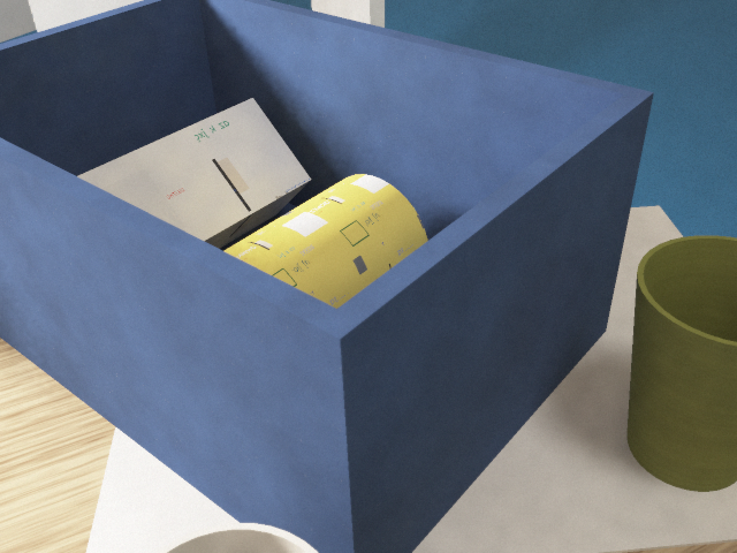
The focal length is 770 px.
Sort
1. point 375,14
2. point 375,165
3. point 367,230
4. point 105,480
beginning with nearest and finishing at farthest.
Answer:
1. point 105,480
2. point 367,230
3. point 375,165
4. point 375,14

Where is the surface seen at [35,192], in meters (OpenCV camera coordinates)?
(-0.161, -0.040, 0.371)

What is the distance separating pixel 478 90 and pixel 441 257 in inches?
8.47

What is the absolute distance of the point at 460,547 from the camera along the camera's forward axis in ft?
1.274

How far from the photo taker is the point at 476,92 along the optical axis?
0.482m

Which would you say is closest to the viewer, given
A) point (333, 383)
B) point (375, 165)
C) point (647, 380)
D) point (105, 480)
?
point (333, 383)

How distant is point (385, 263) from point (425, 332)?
0.176 meters

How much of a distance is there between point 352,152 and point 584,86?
200mm

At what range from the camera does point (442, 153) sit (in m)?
0.524

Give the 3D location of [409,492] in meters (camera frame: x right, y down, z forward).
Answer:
(0.019, 0.100, 0.356)

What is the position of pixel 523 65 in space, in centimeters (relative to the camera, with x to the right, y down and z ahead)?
(9.2, -12.6, 45.8)

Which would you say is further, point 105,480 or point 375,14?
point 375,14

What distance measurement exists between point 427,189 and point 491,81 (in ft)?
0.336

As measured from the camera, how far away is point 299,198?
0.650 metres

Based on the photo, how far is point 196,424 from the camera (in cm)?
37.9

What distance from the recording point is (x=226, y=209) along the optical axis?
54.6 cm

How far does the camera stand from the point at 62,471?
0.438m

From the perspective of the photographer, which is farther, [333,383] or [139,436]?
[139,436]

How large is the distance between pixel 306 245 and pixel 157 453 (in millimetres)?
146

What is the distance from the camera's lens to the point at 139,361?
387mm

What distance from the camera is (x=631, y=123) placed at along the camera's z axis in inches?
16.15

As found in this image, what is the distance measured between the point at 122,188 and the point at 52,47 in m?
0.116

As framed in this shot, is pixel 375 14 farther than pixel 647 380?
Yes
